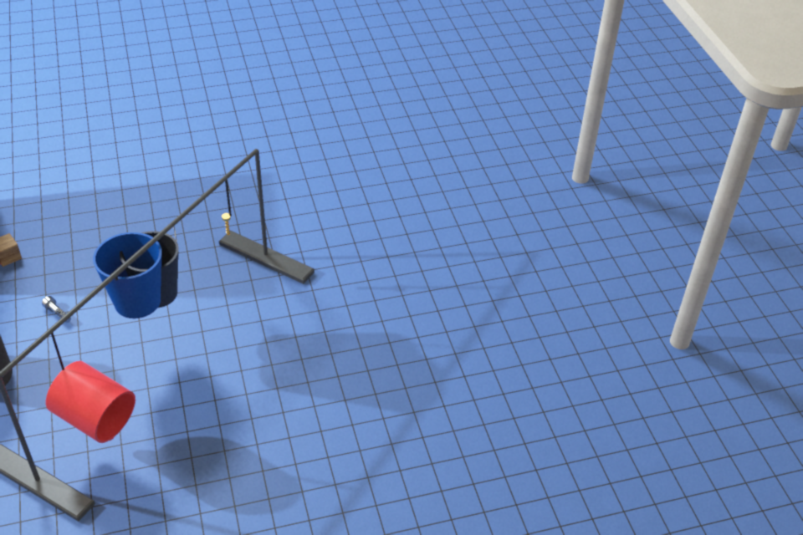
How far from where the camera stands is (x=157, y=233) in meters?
1.391

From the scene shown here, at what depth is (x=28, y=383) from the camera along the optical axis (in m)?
1.437

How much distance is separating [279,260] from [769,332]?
738 millimetres

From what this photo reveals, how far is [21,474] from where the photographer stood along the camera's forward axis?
1.319 meters

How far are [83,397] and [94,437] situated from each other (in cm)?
5.0

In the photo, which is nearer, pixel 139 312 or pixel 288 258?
pixel 139 312

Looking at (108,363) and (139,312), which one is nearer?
(139,312)

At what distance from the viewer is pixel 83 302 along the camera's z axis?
49.28 inches

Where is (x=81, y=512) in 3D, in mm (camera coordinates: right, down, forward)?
(-393, 301, 1284)

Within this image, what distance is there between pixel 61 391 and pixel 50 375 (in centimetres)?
20.2

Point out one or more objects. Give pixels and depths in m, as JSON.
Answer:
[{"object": "bolt", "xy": [52, 305], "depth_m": 1.521}, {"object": "mug", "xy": [89, 400], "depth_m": 1.250}]

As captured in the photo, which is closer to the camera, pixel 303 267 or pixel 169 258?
pixel 169 258

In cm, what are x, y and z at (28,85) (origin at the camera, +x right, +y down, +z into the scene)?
(-68.7, -33.5, 192.5)

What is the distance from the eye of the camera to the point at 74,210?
168.8 centimetres

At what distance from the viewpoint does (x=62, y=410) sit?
1.262 meters

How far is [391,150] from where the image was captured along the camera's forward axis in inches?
71.67

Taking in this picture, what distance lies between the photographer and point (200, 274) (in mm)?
1593

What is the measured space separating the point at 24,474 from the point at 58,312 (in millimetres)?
277
